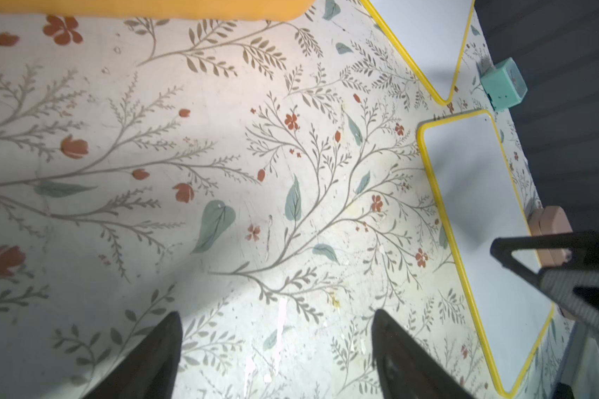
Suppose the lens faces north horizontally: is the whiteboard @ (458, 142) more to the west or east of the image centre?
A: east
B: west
A
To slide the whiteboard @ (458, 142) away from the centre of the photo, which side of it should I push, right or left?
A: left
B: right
A
